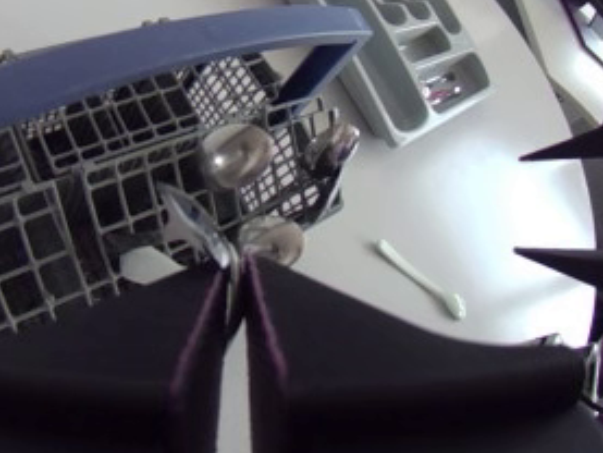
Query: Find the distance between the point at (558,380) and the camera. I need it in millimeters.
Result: 44 millimeters
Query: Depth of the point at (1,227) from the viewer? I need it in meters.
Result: 0.182 meters
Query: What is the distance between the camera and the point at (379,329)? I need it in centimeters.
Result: 6.3 centimeters
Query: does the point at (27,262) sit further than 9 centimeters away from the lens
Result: yes
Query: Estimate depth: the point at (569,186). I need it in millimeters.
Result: 767 millimeters
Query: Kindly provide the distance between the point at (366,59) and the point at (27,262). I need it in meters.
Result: 0.462 meters
